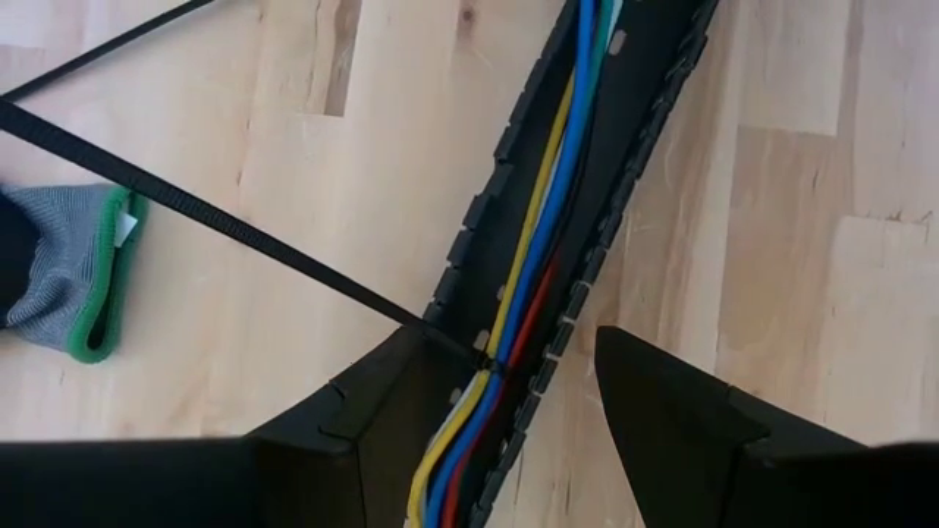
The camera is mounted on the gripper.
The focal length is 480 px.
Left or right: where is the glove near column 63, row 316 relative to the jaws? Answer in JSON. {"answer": "left"}
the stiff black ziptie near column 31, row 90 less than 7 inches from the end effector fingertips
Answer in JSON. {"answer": false}
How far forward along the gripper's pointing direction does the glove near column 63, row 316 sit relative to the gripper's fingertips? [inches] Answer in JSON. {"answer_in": 3.4}
